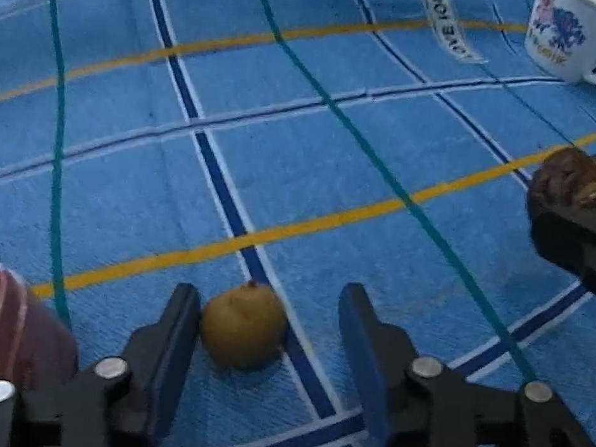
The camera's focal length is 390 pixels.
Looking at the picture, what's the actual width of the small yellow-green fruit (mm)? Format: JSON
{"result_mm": 28}
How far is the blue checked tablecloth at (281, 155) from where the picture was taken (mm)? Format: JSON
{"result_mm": 186}
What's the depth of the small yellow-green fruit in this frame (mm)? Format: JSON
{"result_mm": 107}
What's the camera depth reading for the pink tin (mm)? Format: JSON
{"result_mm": 90}
